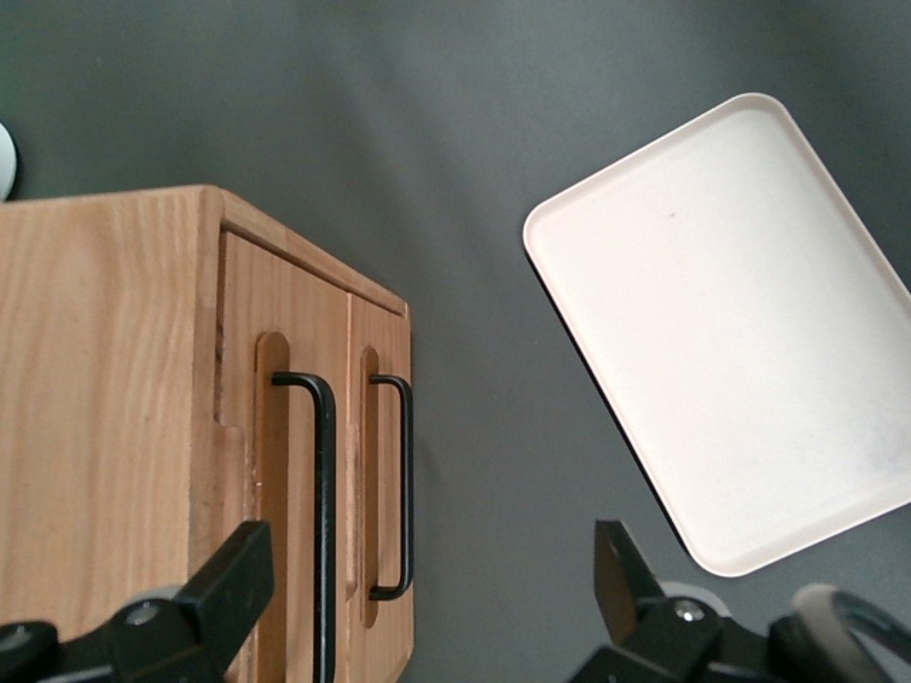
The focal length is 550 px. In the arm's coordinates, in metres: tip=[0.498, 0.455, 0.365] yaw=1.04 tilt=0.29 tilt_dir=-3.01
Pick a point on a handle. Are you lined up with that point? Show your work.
Handle: pixel (323, 399)
Where the gripper would land: (527, 435)
Gap right in the picture ≈ -0.079 m
Gap up in the picture ≈ 0.037 m
Picture right, in the arm's axes = (cos(yaw), sin(yaw)) = (cos(1.04), sin(1.04)) = (0.506, 0.862)
Picture up, in the arm's axes = (-sin(yaw), cos(yaw)) = (-0.862, 0.506)
Move = gap right × picture right + gap up × picture up = -0.079 × (0.506, 0.862) + 0.037 × (-0.862, 0.506) = (-0.072, -0.049) m
New position = tip + move = (0.498, 0.455) + (-0.072, -0.049) = (0.426, 0.406) m
Distance to move = √((-0.072)² + (-0.049)²) = 0.087 m
Lined up (within 0.02 m)? 0.087 ≥ 0.02, so no
